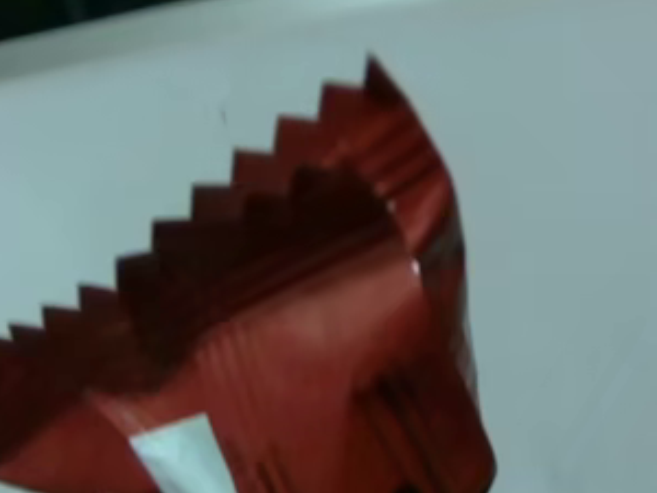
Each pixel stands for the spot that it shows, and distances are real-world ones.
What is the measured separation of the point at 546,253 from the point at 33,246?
0.235 meters

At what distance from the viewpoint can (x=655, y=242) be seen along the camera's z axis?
243mm

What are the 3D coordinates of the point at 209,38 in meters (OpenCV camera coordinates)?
(-0.048, -0.084, 0.298)

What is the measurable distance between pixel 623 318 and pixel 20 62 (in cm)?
28.2

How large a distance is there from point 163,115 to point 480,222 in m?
0.142

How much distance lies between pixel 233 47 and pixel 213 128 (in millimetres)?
33

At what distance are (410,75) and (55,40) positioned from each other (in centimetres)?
16.9

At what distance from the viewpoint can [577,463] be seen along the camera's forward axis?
262 millimetres

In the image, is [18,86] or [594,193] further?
[18,86]

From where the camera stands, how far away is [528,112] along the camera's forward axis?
25.5 cm

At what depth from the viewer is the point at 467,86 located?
262 mm

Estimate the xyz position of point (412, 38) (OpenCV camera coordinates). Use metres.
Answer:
(0.032, -0.077, 0.267)

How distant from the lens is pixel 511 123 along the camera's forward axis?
257 mm

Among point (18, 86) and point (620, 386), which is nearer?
point (620, 386)

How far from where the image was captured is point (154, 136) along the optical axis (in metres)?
0.312

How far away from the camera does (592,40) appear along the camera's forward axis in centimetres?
24.5

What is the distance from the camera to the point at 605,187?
0.248 m

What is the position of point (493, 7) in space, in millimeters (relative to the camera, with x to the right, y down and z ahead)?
(59, -85, 256)

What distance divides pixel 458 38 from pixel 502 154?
0.045 meters

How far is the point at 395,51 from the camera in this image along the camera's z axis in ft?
0.886
